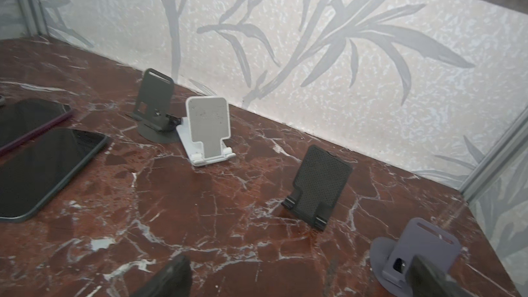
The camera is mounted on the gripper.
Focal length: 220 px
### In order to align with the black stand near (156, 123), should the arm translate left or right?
left

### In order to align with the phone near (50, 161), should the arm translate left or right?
left

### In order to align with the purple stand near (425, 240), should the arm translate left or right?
right

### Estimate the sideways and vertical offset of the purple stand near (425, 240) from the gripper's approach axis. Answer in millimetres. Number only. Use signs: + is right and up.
155, -129

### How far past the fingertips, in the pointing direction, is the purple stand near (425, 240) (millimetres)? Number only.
119

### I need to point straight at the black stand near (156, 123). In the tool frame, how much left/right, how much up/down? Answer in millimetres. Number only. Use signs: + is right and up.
-227, -54

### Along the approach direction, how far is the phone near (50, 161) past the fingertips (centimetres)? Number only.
18.8

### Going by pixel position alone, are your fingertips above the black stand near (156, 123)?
no

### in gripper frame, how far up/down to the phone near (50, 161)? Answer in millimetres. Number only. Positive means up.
-66

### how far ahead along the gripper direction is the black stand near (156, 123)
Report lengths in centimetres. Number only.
27.6

